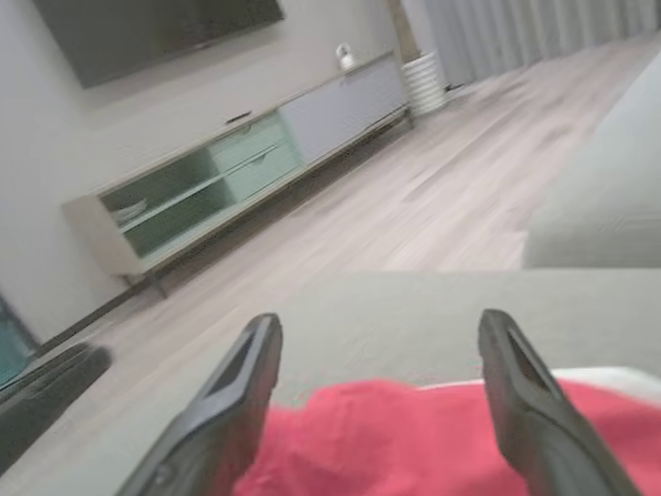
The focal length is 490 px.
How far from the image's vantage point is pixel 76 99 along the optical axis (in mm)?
2259

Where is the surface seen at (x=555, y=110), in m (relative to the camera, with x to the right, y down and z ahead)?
(1.039, -0.636, 2.227)

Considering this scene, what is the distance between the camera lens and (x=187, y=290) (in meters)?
2.109

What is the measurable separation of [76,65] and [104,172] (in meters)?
0.450

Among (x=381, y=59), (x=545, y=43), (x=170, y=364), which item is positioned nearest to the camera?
(x=170, y=364)

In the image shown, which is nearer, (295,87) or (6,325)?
(6,325)

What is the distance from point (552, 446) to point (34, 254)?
2407 mm

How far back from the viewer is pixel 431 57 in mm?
3340

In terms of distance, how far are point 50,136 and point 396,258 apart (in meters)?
1.628

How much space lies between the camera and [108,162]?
7.642 feet

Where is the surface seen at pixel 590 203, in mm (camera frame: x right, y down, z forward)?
(276, -48, 502)

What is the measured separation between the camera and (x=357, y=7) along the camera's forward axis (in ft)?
11.162

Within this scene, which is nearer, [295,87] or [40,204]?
[40,204]

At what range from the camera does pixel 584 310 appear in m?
0.304

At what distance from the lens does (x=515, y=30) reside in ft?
11.699

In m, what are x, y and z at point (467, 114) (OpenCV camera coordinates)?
(0.811, -0.789, 2.906)

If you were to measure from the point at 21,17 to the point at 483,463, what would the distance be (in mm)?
2574

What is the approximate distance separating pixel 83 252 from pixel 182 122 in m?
0.807

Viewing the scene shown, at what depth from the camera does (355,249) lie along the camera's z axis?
168.2 cm

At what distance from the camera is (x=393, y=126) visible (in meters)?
3.470

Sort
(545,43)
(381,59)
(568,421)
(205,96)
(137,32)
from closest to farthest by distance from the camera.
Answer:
(568,421) → (137,32) → (205,96) → (381,59) → (545,43)

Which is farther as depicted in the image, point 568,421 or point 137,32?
point 137,32

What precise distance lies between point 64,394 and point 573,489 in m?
0.179
